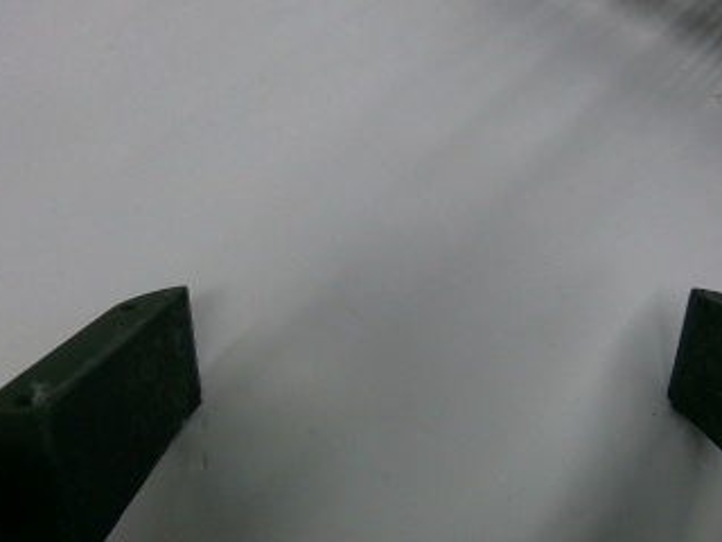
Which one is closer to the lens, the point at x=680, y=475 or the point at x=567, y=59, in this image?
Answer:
The point at x=680, y=475, by the look of it.
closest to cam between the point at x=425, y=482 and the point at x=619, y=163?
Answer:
The point at x=425, y=482, by the look of it.
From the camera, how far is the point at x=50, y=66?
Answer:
7.9 in or so.
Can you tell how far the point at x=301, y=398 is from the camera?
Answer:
Somewhere near 5.2 in.
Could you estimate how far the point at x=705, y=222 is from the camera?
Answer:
The point at x=705, y=222 sits about 5.8 in away.
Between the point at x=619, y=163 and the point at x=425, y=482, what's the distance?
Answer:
Around 4.7 in, point to point.
